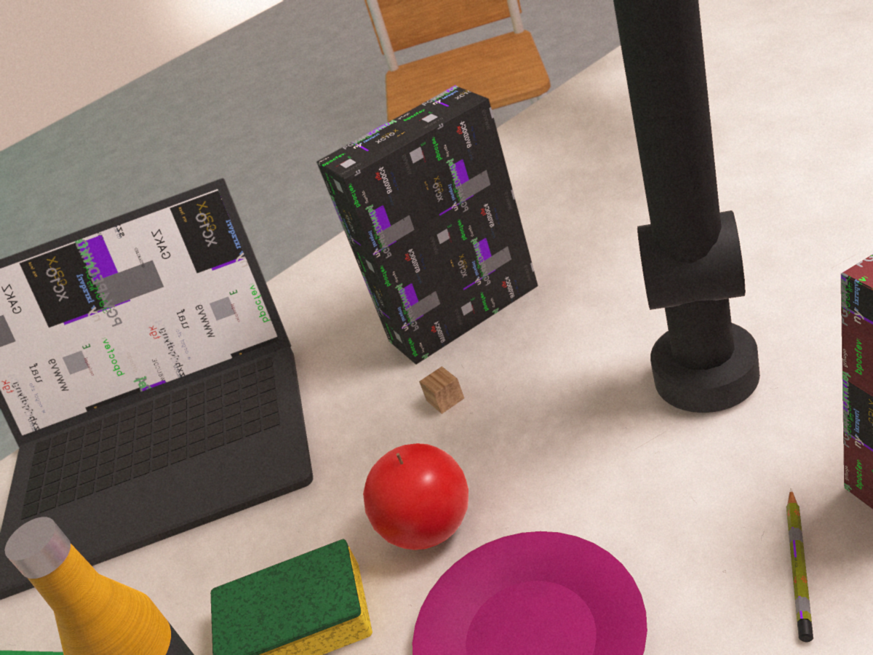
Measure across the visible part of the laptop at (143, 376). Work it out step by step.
Physical size ≈ 30.8 cm
Edge pixels: (8, 426), (283, 325)
Size in pixels = √((283 - 8)² + (426 - 325)²) = 293 px
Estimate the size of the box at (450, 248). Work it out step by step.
Physical size ≈ 22.3 cm
Edge pixels: (397, 117), (480, 323)
Size in pixels = √((480 - 397)² + (323 - 117)²) = 222 px
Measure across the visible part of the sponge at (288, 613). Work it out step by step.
Physical size ≈ 11.7 cm
Edge pixels: (212, 642), (362, 585)
Size in pixels = √((362 - 212)² + (642 - 585)²) = 160 px
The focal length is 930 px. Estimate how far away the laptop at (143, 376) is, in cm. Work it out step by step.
Depth = focal length · physical size / size in pixels = 930 · 30.8 / 293 = 97.8 cm
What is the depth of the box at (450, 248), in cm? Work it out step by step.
Depth = focal length · physical size / size in pixels = 930 · 22.3 / 222 = 93.4 cm
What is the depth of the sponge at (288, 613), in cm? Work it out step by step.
Depth = focal length · physical size / size in pixels = 930 · 11.7 / 160 = 68.0 cm
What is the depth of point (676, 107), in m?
0.599
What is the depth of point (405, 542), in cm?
70.5
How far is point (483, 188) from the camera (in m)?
0.875
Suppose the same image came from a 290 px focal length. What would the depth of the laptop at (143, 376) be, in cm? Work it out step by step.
Depth = focal length · physical size / size in pixels = 290 · 30.8 / 293 = 30.5 cm
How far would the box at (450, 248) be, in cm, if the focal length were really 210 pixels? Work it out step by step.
Depth = focal length · physical size / size in pixels = 210 · 22.3 / 222 = 21.1 cm
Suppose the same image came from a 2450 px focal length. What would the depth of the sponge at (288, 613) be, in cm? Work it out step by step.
Depth = focal length · physical size / size in pixels = 2450 · 11.7 / 160 = 179.2 cm
